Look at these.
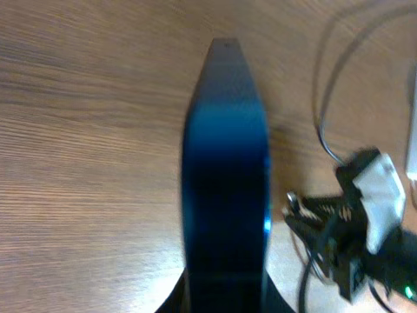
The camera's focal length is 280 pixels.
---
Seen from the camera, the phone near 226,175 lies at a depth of 5.3 cm.
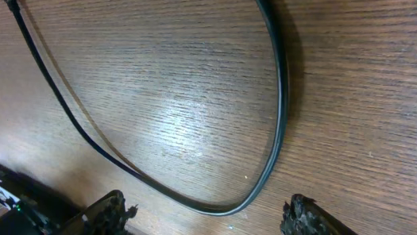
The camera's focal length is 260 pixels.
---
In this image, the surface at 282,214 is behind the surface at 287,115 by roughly 3.0 cm.
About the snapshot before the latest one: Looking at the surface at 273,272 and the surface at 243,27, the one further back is the surface at 273,272.
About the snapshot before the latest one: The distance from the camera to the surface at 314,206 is 33.4 cm.
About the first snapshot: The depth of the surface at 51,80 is 21.0 cm.
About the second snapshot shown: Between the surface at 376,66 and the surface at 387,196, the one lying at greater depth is the surface at 387,196.
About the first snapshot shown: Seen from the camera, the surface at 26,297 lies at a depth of 21.7 cm.
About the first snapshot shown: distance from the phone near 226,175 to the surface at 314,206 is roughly 31.2 cm
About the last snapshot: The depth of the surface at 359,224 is 12.4 cm.
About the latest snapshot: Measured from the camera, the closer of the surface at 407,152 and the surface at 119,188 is the surface at 407,152.
